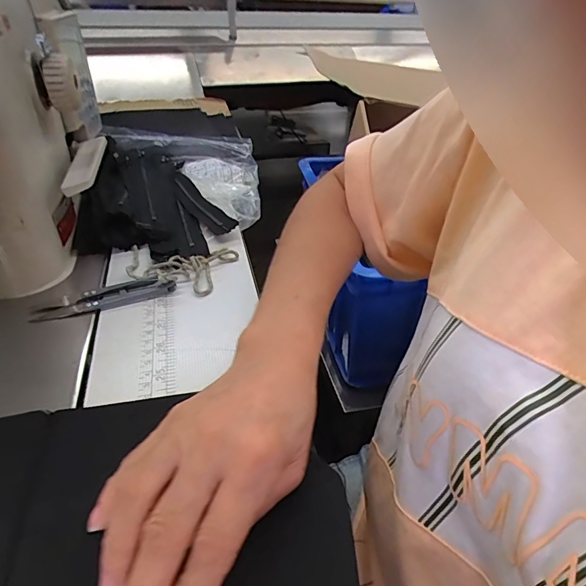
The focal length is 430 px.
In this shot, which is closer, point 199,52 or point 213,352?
point 213,352

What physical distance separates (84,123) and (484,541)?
0.455 m

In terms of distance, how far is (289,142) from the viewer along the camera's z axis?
2.557 m

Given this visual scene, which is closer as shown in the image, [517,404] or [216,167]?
[517,404]

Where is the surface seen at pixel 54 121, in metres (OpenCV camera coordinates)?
(-0.201, -0.144, 0.362)

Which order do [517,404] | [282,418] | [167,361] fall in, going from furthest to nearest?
[167,361] > [282,418] > [517,404]

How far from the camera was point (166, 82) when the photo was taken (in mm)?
1475

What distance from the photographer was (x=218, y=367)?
28.3cm

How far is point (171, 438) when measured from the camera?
7.62 inches

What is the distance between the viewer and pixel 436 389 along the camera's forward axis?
8.38 inches

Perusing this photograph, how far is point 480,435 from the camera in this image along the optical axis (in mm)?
189

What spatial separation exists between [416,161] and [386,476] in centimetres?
20.9

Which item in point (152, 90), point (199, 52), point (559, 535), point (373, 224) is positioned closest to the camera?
point (559, 535)

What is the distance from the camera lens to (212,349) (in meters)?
0.295

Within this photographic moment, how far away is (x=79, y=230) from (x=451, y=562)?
1.214ft

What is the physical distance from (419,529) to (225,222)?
30.3 centimetres

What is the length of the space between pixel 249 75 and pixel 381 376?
2.254 ft

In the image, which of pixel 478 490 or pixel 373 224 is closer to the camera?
pixel 478 490

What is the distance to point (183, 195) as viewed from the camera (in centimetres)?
46.7

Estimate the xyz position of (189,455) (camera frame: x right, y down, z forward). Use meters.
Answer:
(-0.044, 0.069, 0.183)

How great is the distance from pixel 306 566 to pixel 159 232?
0.303m

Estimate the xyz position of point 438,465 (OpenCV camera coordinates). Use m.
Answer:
(0.073, 0.087, 0.217)

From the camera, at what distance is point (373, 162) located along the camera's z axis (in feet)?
1.066
